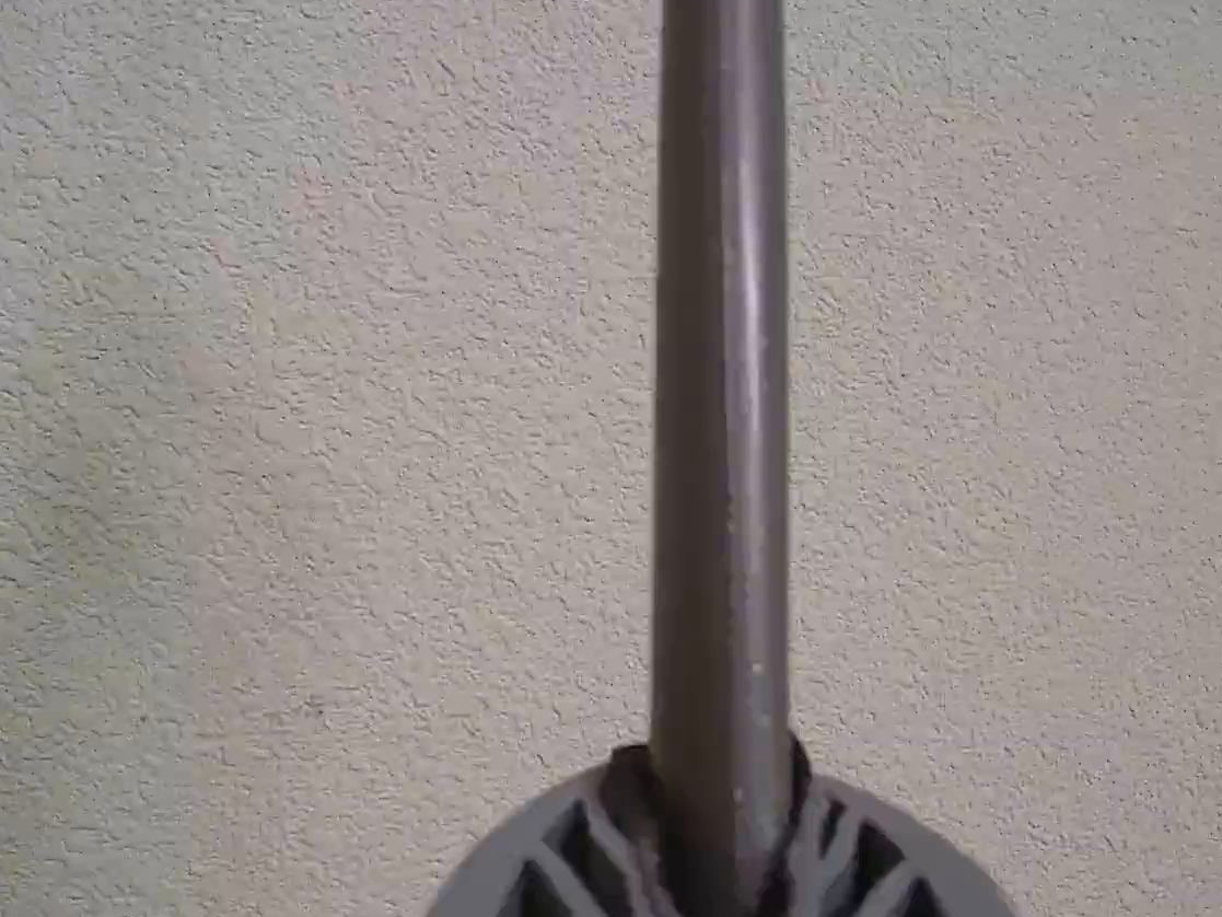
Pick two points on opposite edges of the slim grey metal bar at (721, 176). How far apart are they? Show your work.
True size: about 1.4 cm
Edges: (658, 176), (786, 176)
Size in pixels = 786 - 658 = 128 px
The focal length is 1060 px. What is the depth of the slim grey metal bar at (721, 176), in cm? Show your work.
Distance = focal length * true size / size in pixels = 1060 * 1.4 / 128 = 11.6 cm
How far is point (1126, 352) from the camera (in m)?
0.363
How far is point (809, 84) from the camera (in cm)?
32.2
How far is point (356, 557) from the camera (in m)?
0.282
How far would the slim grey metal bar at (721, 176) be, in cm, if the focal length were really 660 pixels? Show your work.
Distance = focal length * true size / size in pixels = 660 * 1.4 / 128 = 7.2 cm
